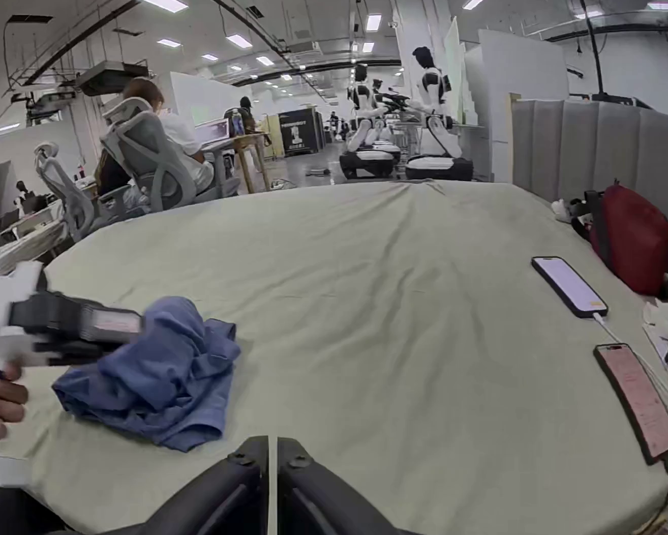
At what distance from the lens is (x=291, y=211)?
31.81 inches

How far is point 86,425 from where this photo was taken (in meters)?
0.189

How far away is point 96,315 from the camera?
0.189 meters

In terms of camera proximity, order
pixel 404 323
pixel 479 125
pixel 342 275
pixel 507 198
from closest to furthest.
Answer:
pixel 404 323
pixel 342 275
pixel 507 198
pixel 479 125

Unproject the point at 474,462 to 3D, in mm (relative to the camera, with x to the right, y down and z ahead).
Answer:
(117, 142, 176)

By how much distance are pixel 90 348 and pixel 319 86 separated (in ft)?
26.242

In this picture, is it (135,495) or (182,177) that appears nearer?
(135,495)

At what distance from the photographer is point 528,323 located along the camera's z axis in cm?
31.9

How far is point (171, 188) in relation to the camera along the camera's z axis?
132.7 cm

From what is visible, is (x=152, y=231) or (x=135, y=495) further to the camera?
(x=152, y=231)

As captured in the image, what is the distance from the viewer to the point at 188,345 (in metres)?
0.242

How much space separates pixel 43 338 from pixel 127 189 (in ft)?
6.288

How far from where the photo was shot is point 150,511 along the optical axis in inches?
5.07

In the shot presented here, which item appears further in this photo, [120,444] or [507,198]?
[507,198]

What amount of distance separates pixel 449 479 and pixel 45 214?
3.622 metres

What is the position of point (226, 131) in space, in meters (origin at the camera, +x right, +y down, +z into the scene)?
(-0.795, -1.116, 2.064)

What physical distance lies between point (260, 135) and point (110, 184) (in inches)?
48.03

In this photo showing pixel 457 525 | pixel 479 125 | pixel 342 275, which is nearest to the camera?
pixel 457 525

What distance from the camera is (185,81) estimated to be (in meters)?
5.559

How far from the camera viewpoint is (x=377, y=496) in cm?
15.9

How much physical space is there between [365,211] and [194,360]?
59.8 centimetres

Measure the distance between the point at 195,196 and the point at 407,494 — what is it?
1.580 meters

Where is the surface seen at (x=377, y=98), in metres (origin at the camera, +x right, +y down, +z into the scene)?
(0.611, -2.057, 3.207)
